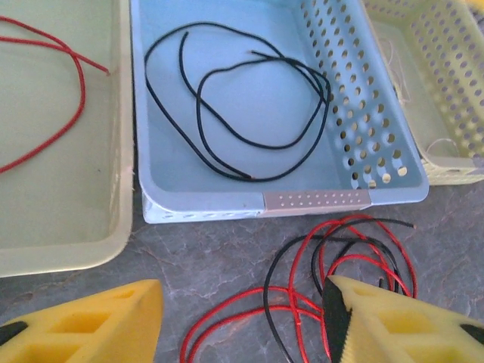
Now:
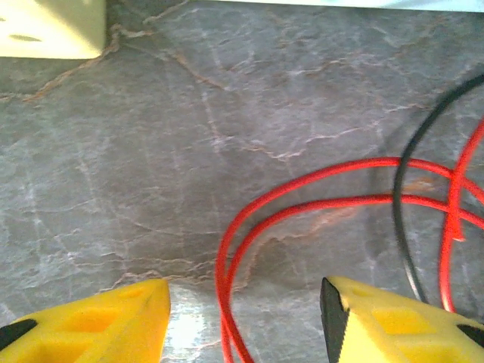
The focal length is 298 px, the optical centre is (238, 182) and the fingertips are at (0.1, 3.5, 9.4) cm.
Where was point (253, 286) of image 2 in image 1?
out of view
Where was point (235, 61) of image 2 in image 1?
[177, 249]
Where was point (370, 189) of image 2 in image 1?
[254, 306]
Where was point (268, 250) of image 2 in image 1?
[206, 354]
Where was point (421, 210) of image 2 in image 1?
[282, 312]
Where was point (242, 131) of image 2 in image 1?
[184, 285]
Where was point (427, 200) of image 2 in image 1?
[283, 306]
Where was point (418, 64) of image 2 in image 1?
[263, 239]
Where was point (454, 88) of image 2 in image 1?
[281, 248]
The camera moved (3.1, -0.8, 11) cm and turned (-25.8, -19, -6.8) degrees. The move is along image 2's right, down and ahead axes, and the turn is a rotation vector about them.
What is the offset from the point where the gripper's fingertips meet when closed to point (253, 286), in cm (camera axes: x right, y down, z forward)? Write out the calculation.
Match in image 1: out of view, so can't triangulate
Estimated depth ≈ 11.8 cm
Right of the camera = (x - centre x) * depth / focal length = (253 - 238) * 11.8 / 298 = 0.6 cm
Down from the camera = (y - centre y) * depth / focal length = (286 - 182) * 11.8 / 298 = 4.1 cm
From the fingertips = (right, down, depth) - fingertips = (0.6, 4.1, 11.8) - (0.1, 3.5, 9.4) = (0.5, 0.6, 2.4) cm
Is that point where the fingertips would close? no
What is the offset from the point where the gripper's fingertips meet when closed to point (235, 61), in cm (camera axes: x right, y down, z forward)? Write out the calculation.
Match in image 1: (177, 249)
Lens distortion: small
With the camera's turn undone = (177, 249) rotated by (25.8, 19, 6.8) degrees = (279, 110)
Disparity in y = 110 - 61 = 49 px
Pixels from centre = 110 - 182 = -72 px
Depth = (focal length * move down - pixels from centre * move ahead) / disparity = (298 * (-0.8) - (-72) * 11) / 49 = (-238.4 - (-792)) / 49 = 553.6 / 49 = 11.3 cm
Right of the camera = (x - centre x) * depth / focal length = (235 - 238) * 11.3 / 298 = -0.1 cm
Down from the camera = (y - centre y) * depth / focal length = (61 - 182) * 11.3 / 298 = -4.6 cm
From the fingertips = (right, down, depth) - fingertips = (-0.1, -4.6, 11.3) - (0.1, 3.5, 9.4) = (-0.2, -8.1, 1.9) cm
Is that point where the fingertips would close? no
